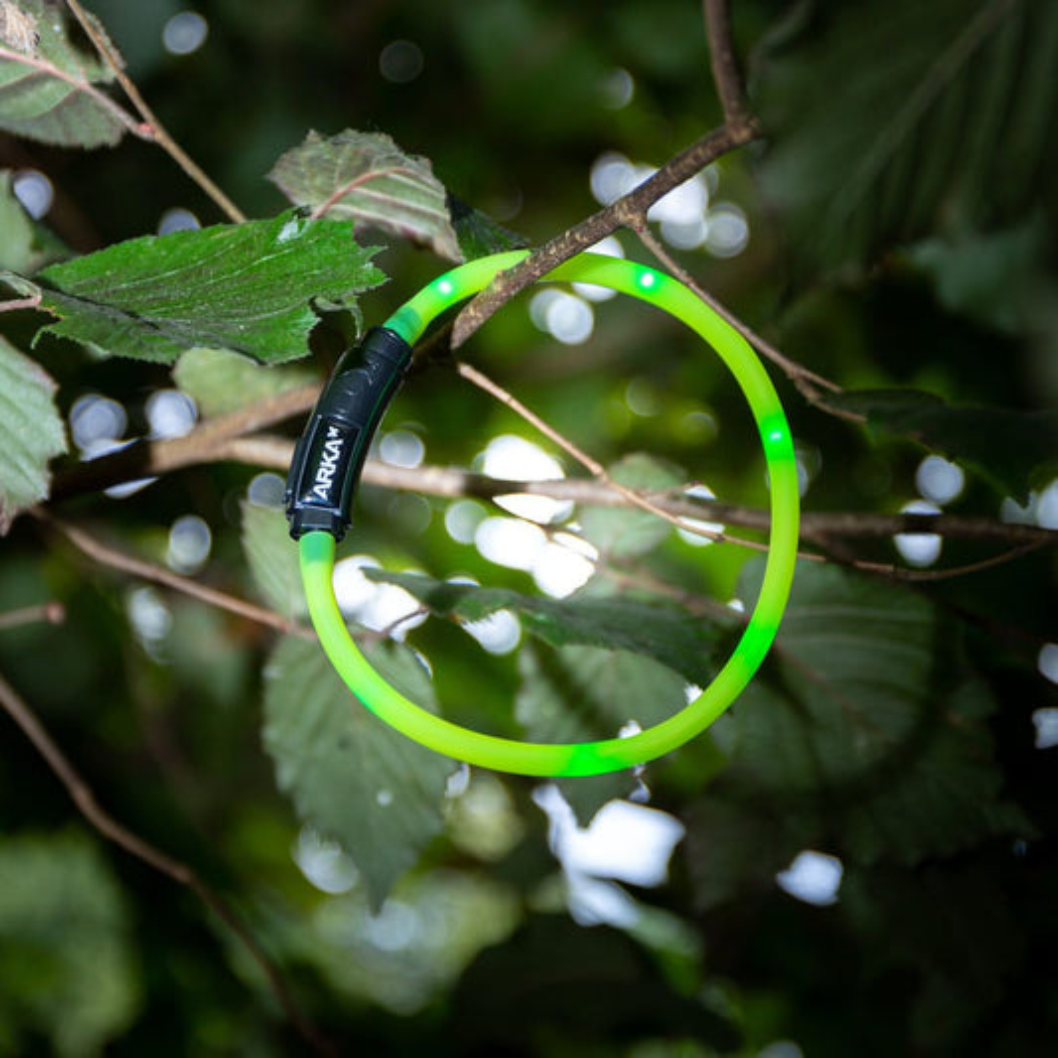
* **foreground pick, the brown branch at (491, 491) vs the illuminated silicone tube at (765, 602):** the illuminated silicone tube
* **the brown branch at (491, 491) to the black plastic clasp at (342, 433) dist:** 6.3 inches
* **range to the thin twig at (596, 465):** 21.2 inches
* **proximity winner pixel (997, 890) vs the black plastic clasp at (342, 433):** the black plastic clasp at (342, 433)
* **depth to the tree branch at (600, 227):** 17.7 inches
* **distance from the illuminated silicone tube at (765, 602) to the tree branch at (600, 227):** 5.2 inches
